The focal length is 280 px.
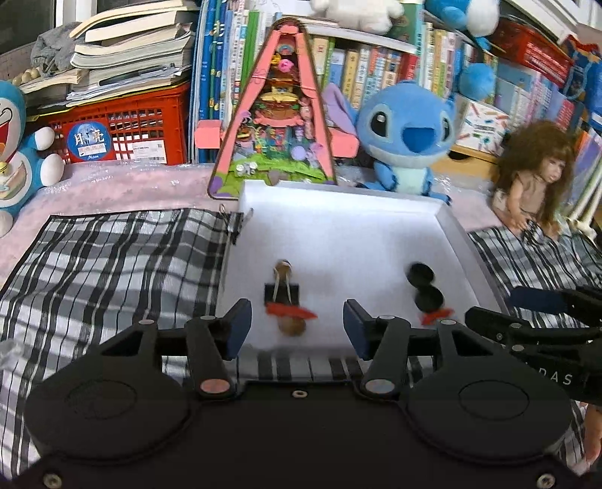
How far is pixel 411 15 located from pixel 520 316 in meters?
0.496

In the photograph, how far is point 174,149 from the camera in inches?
15.88

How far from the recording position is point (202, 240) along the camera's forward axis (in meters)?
0.304

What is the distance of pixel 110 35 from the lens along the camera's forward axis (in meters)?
0.248

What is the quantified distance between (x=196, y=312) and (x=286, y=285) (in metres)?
0.089

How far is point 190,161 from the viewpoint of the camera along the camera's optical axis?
429 millimetres

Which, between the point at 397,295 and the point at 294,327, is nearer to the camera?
the point at 294,327

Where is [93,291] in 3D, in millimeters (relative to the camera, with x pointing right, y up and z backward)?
(-214, -56, -231)

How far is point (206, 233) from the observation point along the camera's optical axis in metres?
0.314

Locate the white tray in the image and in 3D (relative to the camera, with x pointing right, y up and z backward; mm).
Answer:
[448, 222], at (218, 22, -371)

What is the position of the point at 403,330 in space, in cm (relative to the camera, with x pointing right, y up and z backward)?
(3.6, -3.2, -8.8)

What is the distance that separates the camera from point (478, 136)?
450 millimetres

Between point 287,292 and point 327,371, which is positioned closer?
point 327,371

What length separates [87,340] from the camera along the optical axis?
7.63 inches

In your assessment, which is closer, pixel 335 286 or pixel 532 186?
pixel 335 286

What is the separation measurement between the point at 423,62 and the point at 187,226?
0.483 meters

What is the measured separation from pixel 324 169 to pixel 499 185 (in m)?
0.404

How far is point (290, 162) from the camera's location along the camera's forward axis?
367 millimetres
